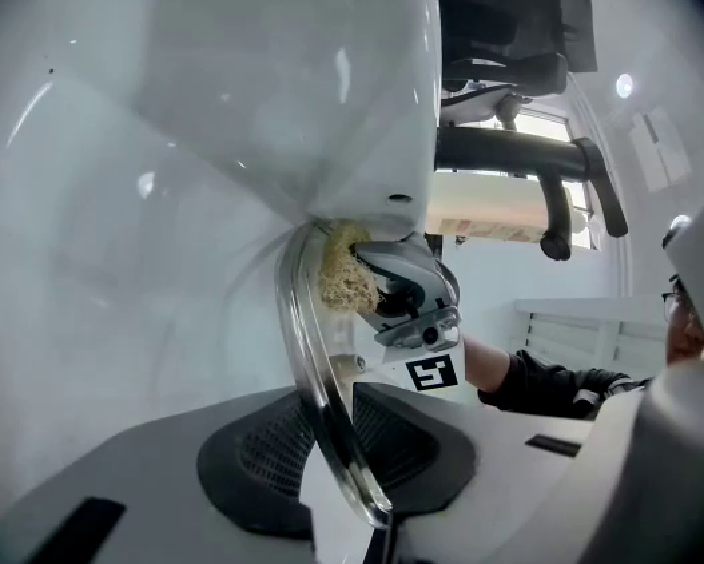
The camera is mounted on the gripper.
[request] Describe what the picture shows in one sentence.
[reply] A wide-angle view shows a gripper device holding a beige, fibrous scrubber next to a curved metal bar against a glossy white surface, with a person's arm and part of their face at the right.
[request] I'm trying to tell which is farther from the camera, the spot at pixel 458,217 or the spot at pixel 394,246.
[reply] spot at pixel 458,217
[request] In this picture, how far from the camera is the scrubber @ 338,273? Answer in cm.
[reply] 15.3
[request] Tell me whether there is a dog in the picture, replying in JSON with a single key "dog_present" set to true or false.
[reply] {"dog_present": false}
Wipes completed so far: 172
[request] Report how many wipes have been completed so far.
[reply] So far, 172 wipes have been completed.
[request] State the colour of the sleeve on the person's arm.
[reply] The sleeve is black.
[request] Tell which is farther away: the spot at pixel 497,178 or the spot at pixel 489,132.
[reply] spot at pixel 497,178
